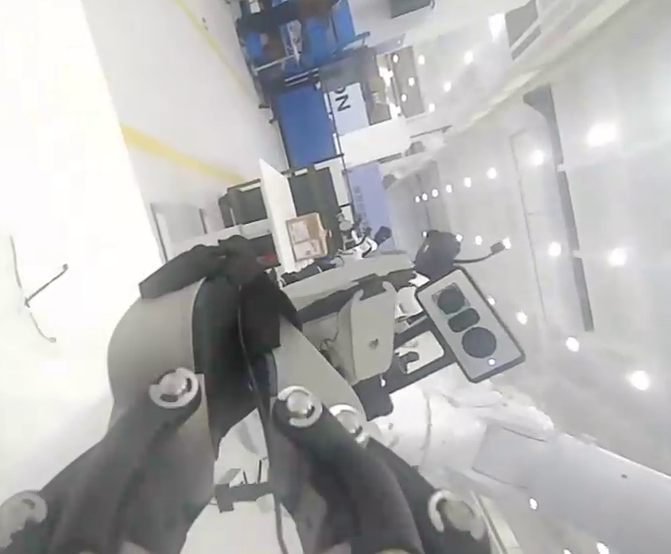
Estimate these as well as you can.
Where along the depth axis is the spot at (461, 165), counting from the camera (centimeters)?

679 cm.

i need the depth for the spot at (397, 179)
Give it in centimeters.

675 cm.

Is the spot at (193, 399) nearer the camera than the spot at (391, 44), or is it the reverse?

The spot at (193, 399).

Nearer to camera: the spot at (256, 320), or the spot at (545, 201)?

The spot at (256, 320).

What's the camera's distance to the spot at (518, 88) (centimeters)?

608 cm.

What distance is there between the spot at (397, 179) and the spot at (518, 88) (centimeters)?

175 cm.

